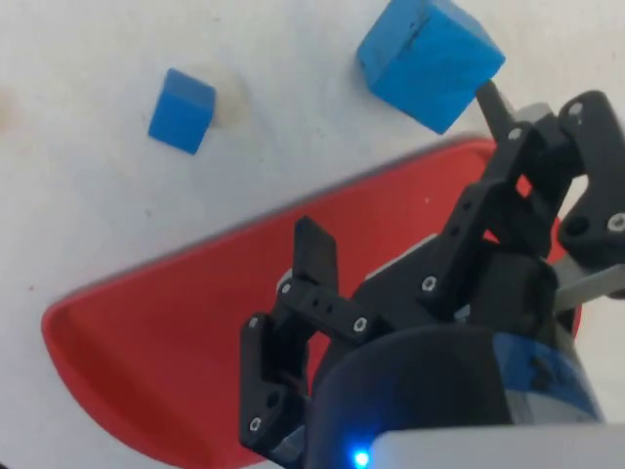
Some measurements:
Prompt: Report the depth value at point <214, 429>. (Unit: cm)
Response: 54.9 cm

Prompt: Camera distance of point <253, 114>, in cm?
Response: 34.9 cm

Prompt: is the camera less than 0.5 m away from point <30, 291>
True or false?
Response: true

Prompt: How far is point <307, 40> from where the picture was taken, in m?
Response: 0.323 m

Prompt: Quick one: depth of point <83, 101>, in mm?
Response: 338 mm

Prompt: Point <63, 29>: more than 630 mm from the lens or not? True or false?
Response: false

